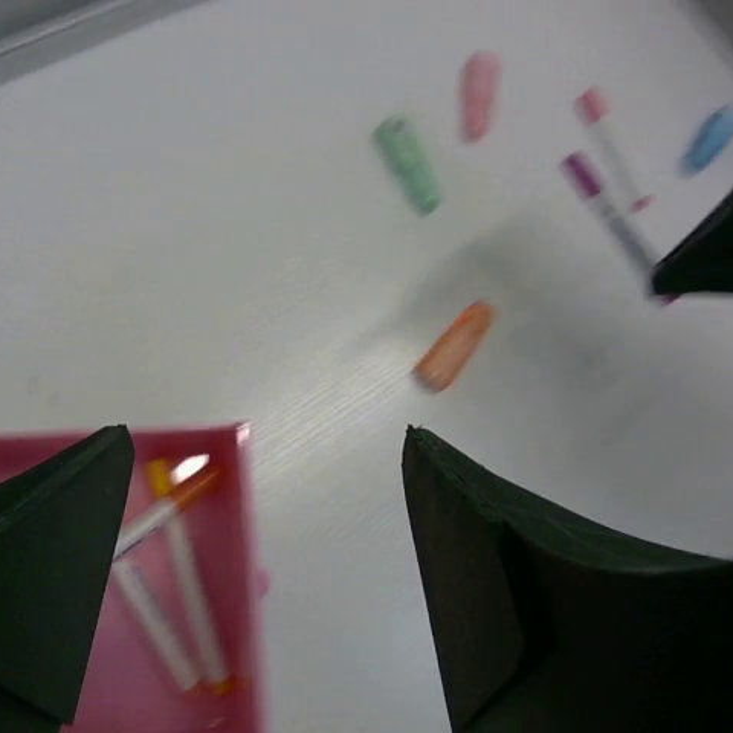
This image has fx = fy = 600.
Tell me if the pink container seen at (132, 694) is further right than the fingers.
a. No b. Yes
a
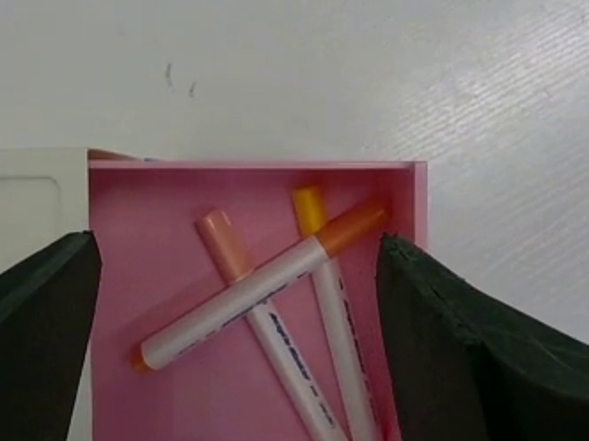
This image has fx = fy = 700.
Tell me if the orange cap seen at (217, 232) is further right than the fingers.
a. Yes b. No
b
